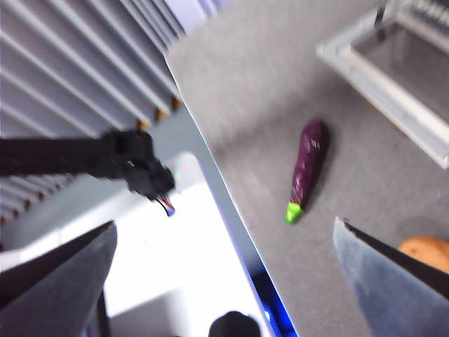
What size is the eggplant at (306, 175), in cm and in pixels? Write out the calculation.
Real span ~ 15.8 cm
Opposite edges: (298, 218), (318, 119)
Span in pixels = sqrt((318 - 298)**2 + (218 - 119)**2) = 101 px
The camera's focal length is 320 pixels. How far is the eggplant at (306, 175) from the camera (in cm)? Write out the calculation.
Depth = focal length * real span / span in pixels = 320 * 15.8 / 101 = 50.1 cm
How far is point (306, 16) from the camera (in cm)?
64.5
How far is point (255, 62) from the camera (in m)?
0.645
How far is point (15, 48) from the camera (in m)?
1.265
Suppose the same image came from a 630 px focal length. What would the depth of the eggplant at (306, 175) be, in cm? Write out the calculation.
Depth = focal length * real span / span in pixels = 630 * 15.8 / 101 = 98.6 cm
